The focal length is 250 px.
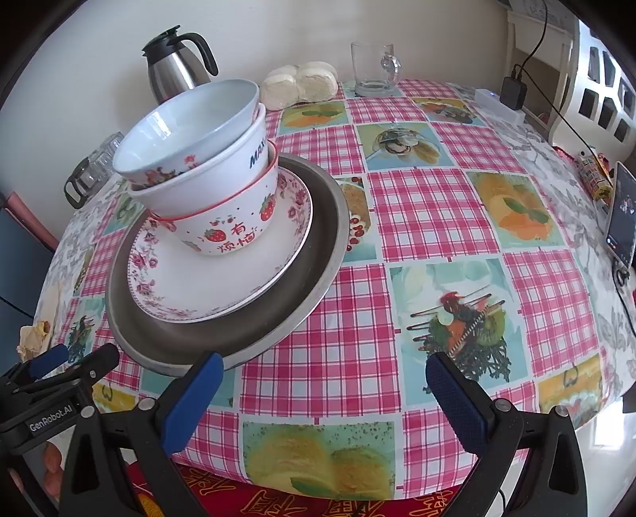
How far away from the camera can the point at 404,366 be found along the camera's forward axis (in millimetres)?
166

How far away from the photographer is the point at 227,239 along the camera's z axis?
6.61 inches

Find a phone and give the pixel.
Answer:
(620, 215)

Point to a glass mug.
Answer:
[374, 72]

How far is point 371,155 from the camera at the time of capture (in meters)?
0.278

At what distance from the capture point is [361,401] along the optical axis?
159 millimetres

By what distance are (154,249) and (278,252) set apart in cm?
13.6

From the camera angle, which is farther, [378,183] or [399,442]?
[378,183]

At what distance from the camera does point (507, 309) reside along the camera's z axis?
167 mm

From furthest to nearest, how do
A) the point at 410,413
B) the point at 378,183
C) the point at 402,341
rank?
1. the point at 378,183
2. the point at 402,341
3. the point at 410,413

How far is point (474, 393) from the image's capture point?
6.9cm

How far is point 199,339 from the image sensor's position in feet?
0.532

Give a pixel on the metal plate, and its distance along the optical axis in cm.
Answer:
(314, 278), 15.7 cm

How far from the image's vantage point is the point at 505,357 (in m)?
0.151

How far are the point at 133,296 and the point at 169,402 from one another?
5.37 inches

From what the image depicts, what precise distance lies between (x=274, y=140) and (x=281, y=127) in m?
0.042

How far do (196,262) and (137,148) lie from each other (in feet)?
0.370

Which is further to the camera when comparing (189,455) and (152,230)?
(152,230)

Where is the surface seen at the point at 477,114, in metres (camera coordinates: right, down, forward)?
(0.293, -0.313, 0.310)

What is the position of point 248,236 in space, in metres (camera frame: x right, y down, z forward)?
(-0.057, -0.033, 0.179)
